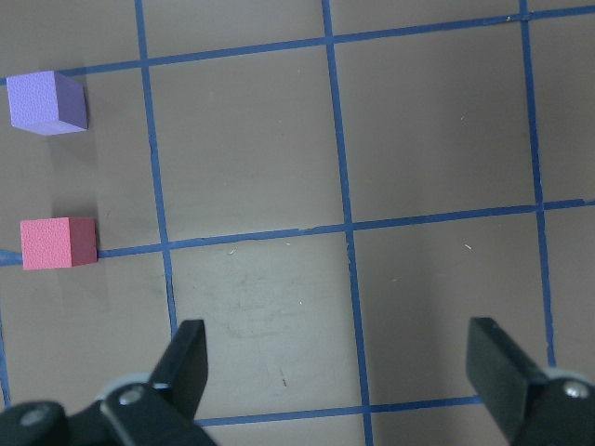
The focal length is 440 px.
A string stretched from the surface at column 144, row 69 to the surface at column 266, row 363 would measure 41.2 cm.
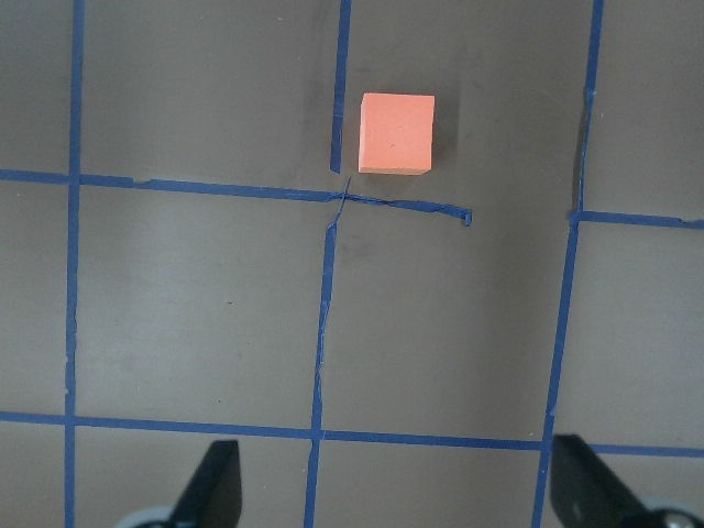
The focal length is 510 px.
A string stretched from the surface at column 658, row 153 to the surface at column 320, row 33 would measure 34.2 cm.
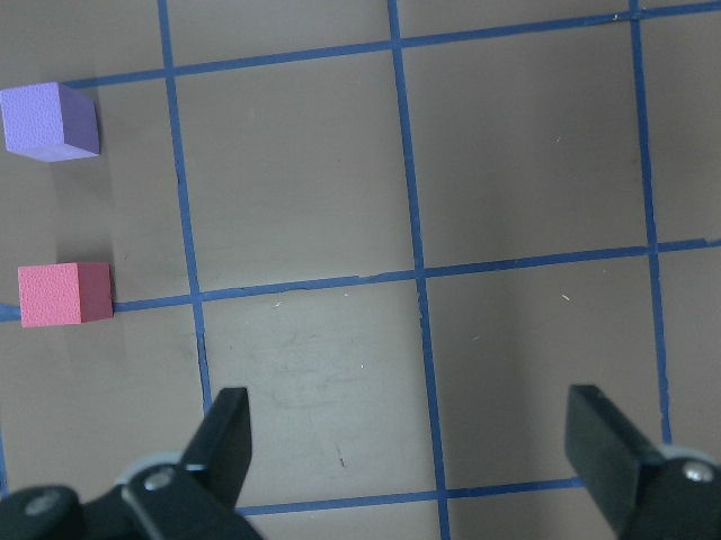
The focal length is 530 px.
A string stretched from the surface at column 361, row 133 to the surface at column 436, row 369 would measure 25.9 cm.
